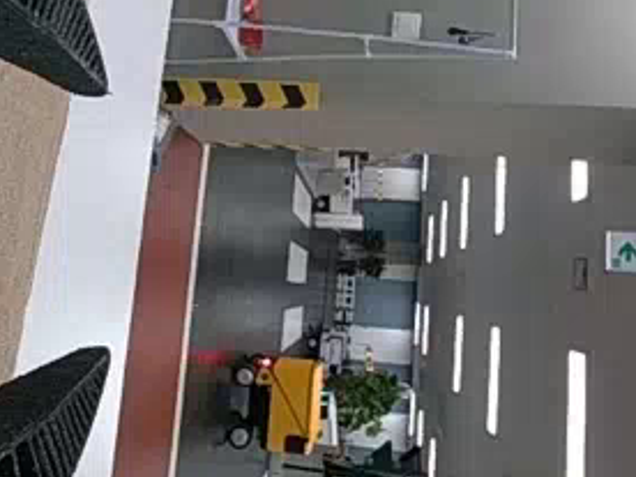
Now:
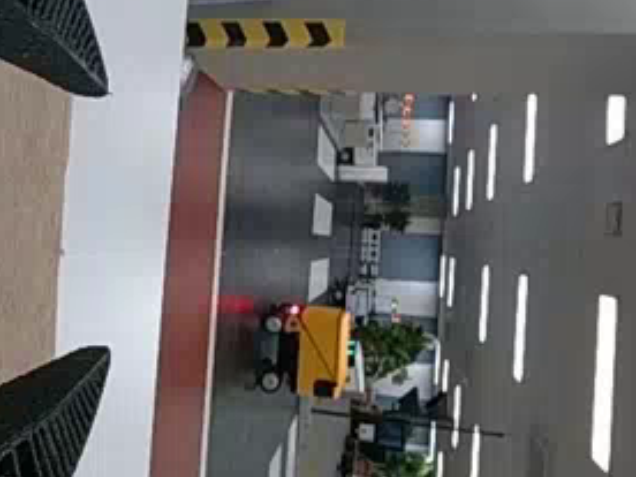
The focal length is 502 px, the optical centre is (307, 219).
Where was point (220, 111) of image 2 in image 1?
[196, 163]
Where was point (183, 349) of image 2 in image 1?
[149, 406]
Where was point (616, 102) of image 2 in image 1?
[579, 165]
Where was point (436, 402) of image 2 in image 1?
[410, 456]
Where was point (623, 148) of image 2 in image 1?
[587, 206]
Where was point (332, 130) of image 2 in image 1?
[309, 179]
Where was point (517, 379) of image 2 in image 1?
[491, 433]
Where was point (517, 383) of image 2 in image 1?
[491, 438]
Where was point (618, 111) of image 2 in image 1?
[581, 173]
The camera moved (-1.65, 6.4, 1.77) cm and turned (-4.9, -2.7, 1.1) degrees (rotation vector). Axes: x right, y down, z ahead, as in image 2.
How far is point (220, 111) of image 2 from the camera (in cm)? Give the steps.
In image 1: (196, 163)
Lens distortion: small
Corrected for the turn = (196, 163) rotated by (4.9, 2.7, -1.1) degrees = (218, 122)
Disparity in y = 122 - 111 = 11 px
Pixels from centre = 122 - 219 = -97 px
Depth = (focal length · move down - pixels from centre · move ahead) / disparity = (502 · 6.4 - (-97) · 1.77) / 11 = (3212.8 - (-171.69)) / 11 = 3384.49 / 11 = 307.7 cm
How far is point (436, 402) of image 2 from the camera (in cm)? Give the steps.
In image 1: (410, 456)
Lens distortion: small
Corrected for the turn = (410, 456) rotated by (4.9, 2.7, -1.1) degrees = (435, 405)
Disparity in y = 405 - 402 = 3 px, too small to triangulate
Depth by eye ≈ 629.5 cm
